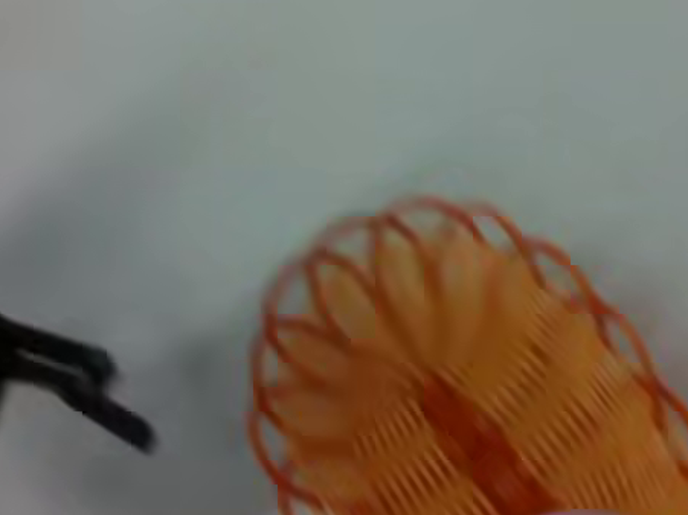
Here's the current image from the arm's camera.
Prompt: Need depth of the basket near (482, 403) from the camera.
Response: approx. 32.1 cm

Prompt: Is it the case that point (629, 457) is closer to the camera than point (112, 316)? Reply YES or NO.
Response: YES

Prompt: Please estimate how far point (130, 76) lies from the basket near (482, 403).
Response: approx. 26.7 cm

